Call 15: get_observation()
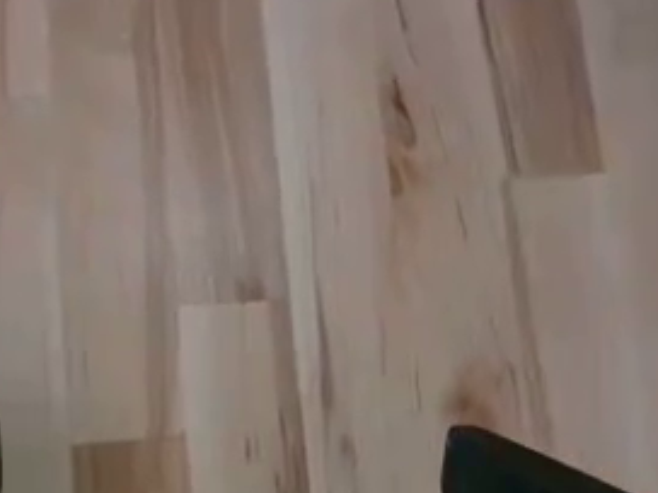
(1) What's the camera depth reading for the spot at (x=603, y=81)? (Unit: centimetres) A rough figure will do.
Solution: 37
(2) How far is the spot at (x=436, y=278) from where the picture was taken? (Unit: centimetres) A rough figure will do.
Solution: 33
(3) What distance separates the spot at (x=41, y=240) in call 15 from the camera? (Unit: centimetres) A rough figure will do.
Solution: 29
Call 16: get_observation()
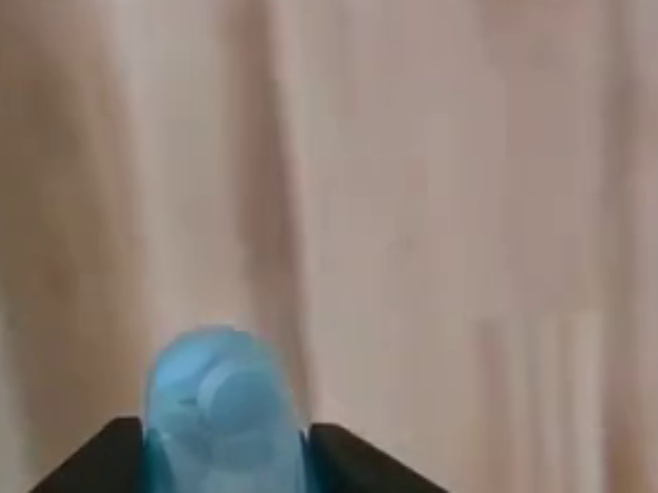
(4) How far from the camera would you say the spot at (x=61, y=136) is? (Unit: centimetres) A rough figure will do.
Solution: 21
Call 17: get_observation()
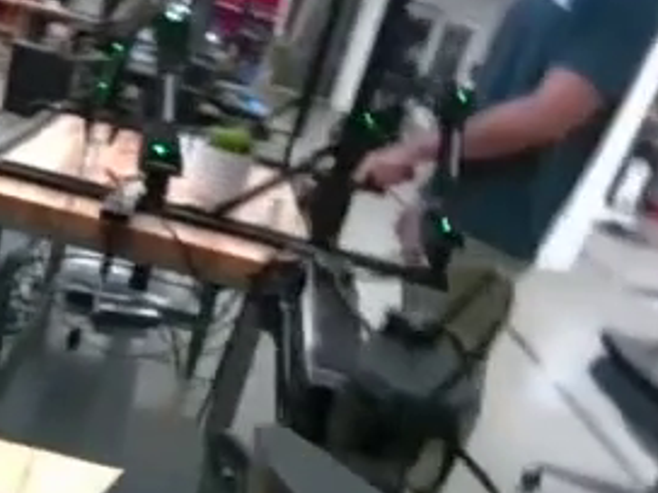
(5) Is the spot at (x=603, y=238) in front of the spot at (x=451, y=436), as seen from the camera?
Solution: no
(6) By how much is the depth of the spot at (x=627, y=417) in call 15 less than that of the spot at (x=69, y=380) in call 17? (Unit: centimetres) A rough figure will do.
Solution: 201
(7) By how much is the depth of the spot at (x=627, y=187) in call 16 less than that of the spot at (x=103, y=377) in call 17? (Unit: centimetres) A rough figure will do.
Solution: 218
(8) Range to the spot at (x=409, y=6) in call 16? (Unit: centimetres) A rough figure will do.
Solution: 23
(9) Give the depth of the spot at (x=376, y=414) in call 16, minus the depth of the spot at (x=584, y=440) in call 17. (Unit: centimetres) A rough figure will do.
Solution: -302
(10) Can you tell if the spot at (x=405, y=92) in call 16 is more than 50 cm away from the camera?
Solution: no
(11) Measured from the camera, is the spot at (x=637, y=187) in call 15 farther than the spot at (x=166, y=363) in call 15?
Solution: yes
